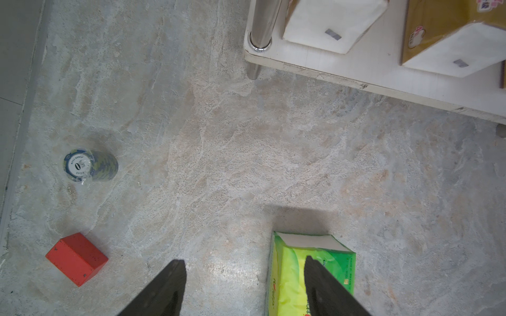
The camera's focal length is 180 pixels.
Judging by the image, how wide do you think the small taped roll is (cm)? Digits only.

3.1

